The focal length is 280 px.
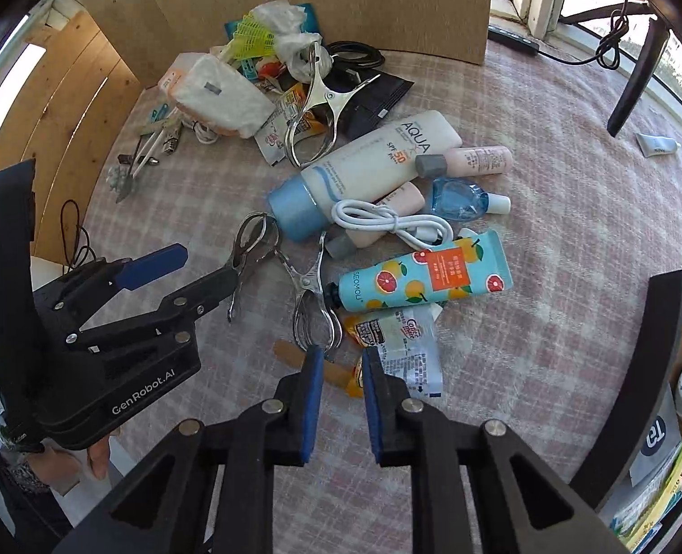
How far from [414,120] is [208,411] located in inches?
11.41

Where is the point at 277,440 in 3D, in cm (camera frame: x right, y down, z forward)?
(-1.8, 4.6, 6.6)

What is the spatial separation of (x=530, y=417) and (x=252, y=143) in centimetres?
32.4

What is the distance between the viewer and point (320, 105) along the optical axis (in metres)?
0.192

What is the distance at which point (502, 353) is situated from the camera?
157 mm

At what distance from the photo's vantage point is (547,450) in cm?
13.3

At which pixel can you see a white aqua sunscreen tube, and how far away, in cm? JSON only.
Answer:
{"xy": [367, 166], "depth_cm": 16.8}

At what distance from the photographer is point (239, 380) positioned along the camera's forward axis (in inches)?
7.95

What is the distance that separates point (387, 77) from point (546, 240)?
18.5cm

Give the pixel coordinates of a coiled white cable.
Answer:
(386, 219)

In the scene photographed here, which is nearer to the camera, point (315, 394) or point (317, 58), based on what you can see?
point (315, 394)

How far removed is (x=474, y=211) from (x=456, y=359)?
0.317 ft

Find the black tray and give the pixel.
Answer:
(656, 349)

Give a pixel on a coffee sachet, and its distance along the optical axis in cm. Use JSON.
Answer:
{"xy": [409, 341], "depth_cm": 16.0}

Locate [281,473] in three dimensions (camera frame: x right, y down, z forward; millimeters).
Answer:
(-50, 162, 183)

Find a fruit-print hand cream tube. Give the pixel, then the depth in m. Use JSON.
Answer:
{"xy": [431, 274], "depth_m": 0.153}

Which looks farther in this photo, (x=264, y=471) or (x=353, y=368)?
(x=353, y=368)

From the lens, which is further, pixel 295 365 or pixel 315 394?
pixel 295 365

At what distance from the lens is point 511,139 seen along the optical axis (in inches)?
6.69

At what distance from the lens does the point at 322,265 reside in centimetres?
19.5

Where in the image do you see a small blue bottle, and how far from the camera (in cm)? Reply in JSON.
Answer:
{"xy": [462, 197], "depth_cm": 16.1}

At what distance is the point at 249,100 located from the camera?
177mm

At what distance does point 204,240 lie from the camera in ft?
0.747
